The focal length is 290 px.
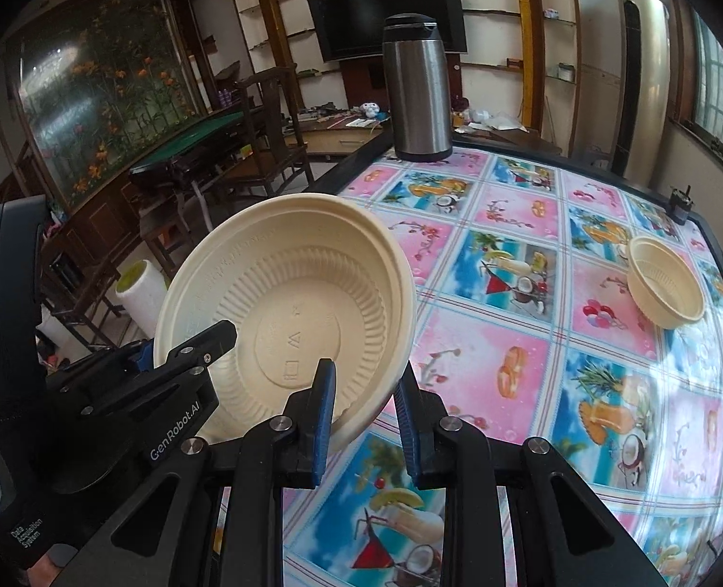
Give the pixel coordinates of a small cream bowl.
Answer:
[665,288]

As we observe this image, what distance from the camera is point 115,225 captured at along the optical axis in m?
1.95

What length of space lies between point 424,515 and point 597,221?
47.0 cm

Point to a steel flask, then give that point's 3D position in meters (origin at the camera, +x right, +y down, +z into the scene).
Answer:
(417, 87), at (0.103, -0.380, 0.440)

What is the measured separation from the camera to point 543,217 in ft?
1.21

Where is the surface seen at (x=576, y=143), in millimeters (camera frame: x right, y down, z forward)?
(1562, -1102, 1510)

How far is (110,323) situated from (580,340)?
2350 millimetres

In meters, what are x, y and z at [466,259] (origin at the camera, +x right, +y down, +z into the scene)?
(0.126, -0.041, 0.336)

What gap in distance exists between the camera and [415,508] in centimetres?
17.5

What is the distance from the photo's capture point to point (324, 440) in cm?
8.0

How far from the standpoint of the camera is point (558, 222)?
35.6 cm

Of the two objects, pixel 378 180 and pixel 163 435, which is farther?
pixel 378 180

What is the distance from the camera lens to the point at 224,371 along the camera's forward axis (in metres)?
0.17

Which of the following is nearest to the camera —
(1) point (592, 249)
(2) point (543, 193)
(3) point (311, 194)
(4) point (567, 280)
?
(3) point (311, 194)

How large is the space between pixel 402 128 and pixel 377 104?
2.17 metres

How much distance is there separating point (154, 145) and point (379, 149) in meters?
2.78

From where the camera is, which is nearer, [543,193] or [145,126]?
[543,193]

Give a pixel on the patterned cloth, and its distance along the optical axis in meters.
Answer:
(532,369), 0.231 meters

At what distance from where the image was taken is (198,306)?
0.16 m

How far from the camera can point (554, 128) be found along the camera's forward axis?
5.204 feet
